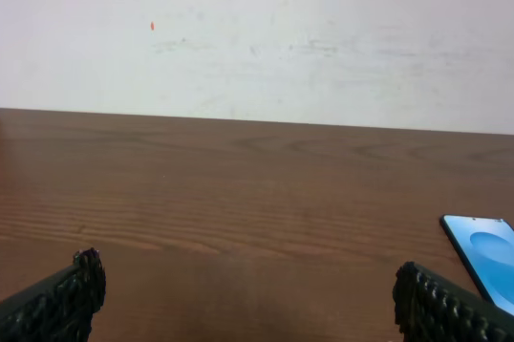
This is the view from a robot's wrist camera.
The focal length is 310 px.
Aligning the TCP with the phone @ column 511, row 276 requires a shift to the right.
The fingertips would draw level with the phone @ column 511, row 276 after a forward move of 0.148m.
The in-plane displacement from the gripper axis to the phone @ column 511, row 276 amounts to 0.249m to the right and 0.147m down.
